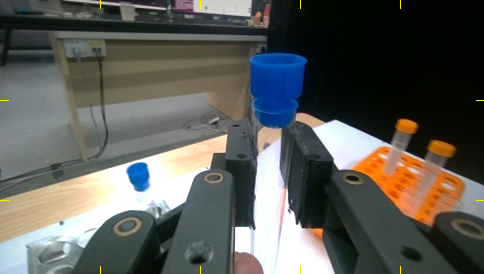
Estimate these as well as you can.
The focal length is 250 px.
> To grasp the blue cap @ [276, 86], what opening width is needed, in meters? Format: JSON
{"estimate_m": 0.016}
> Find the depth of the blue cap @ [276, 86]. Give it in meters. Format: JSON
{"estimate_m": 0.075}
